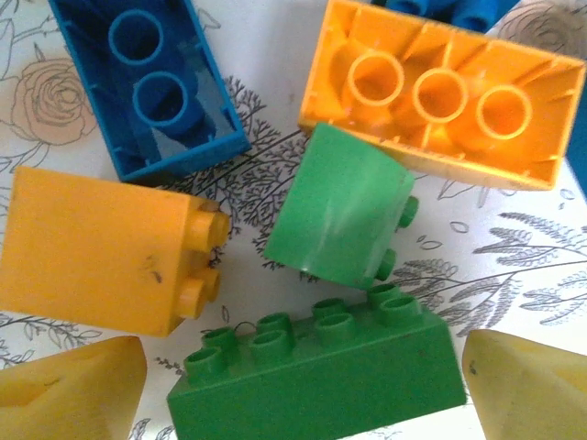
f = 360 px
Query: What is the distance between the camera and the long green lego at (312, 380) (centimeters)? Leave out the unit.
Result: 7.7
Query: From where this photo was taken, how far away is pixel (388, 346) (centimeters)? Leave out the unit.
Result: 7.7
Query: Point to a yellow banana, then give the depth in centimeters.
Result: Not in this picture.
